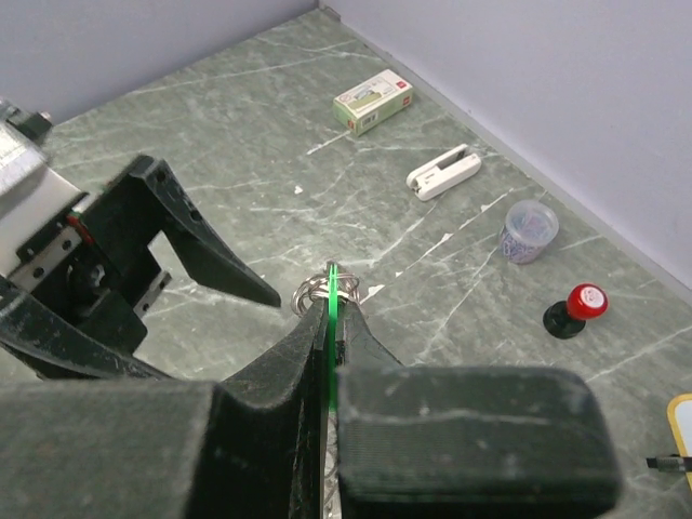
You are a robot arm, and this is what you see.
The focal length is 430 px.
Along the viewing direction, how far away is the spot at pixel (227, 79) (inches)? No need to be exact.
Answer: 27 in
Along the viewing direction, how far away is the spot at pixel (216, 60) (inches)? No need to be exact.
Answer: 28 in
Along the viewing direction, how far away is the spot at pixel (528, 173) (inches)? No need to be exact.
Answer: 24 in
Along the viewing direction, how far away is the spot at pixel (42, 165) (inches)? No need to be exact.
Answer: 8 in
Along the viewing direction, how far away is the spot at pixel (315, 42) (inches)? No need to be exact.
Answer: 29 in
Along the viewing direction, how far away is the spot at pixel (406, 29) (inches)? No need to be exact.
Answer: 27 in
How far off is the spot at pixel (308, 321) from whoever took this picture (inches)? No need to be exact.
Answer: 5 in
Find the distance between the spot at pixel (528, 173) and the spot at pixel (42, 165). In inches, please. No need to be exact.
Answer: 23 in
